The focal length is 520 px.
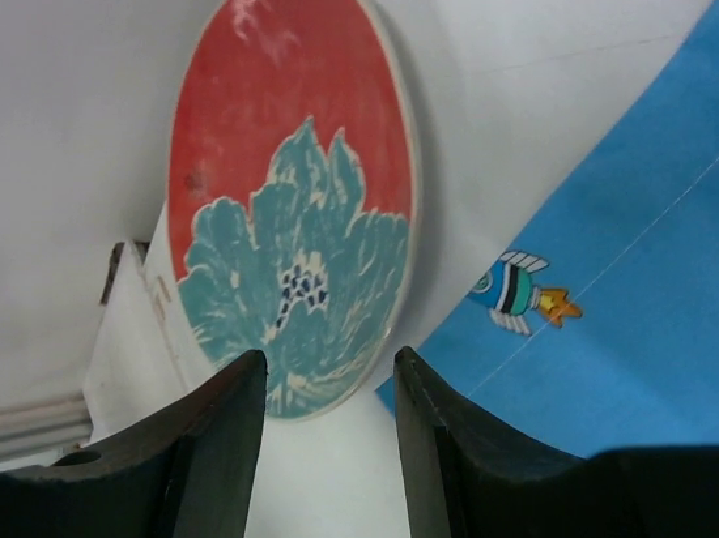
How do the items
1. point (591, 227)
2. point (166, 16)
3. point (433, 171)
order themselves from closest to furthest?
point (591, 227)
point (433, 171)
point (166, 16)

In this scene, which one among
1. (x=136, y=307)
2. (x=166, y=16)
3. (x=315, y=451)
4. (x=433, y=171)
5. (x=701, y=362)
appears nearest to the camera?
(x=701, y=362)

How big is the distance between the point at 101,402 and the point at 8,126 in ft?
1.125

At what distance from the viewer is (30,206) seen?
1.276 feet

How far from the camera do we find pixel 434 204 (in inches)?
7.81

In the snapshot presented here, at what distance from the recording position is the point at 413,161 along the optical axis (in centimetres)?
17.4

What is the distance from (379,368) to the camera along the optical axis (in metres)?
0.225

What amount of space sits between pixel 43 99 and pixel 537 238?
0.325 meters

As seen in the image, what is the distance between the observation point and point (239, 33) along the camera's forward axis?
0.259 metres

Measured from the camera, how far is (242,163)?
0.279m

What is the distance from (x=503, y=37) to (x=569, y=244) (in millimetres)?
72

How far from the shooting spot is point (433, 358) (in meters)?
0.202

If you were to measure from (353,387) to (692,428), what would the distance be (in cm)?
11.3

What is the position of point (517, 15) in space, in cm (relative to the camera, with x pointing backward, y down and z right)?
(-16.9, -8.1, 5.0)

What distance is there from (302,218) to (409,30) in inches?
3.68

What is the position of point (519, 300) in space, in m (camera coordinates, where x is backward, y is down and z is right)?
(-0.173, 0.011, 0.053)

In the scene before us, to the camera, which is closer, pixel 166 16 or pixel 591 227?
pixel 591 227

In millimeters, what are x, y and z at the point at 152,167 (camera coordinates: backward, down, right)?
(-415, -82, -167)

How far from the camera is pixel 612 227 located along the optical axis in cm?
14.9

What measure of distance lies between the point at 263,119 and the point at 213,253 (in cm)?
8.9

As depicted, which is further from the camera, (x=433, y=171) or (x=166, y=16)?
(x=166, y=16)

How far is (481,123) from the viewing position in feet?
0.594

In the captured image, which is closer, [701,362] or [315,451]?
[701,362]
